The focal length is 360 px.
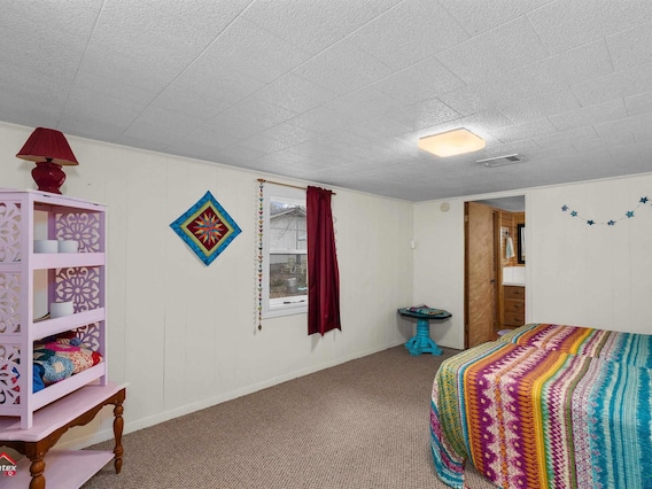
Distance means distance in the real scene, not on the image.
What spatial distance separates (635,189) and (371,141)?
3149mm

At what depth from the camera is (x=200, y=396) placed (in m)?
3.32

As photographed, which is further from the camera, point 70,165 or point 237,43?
point 70,165

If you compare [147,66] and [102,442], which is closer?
[147,66]

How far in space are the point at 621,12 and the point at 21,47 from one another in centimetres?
234

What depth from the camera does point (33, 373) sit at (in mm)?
1834

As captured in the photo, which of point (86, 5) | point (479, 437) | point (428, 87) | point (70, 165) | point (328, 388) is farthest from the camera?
point (328, 388)

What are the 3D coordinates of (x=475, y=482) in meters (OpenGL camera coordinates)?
(0.94, -1.49, -2.23)

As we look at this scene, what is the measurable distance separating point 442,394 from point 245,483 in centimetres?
137

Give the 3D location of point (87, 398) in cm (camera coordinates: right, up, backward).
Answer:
(-138, -90, -206)

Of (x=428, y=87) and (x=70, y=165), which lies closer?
(x=428, y=87)

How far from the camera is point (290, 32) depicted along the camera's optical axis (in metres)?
1.38

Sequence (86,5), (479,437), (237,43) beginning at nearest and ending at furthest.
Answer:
(86,5)
(237,43)
(479,437)

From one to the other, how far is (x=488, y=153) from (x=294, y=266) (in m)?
2.42

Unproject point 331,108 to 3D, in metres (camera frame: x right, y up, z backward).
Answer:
(0.03, 0.81, -2.11)

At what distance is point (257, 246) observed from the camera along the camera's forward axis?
3779 mm

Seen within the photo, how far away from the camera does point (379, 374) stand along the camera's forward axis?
425 cm

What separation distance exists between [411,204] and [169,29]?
492 cm

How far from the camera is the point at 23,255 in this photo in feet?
5.81

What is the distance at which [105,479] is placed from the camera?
226 cm

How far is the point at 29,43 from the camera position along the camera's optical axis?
1463mm

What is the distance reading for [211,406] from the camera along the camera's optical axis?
3.35 m

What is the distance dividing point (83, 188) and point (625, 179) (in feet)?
17.1
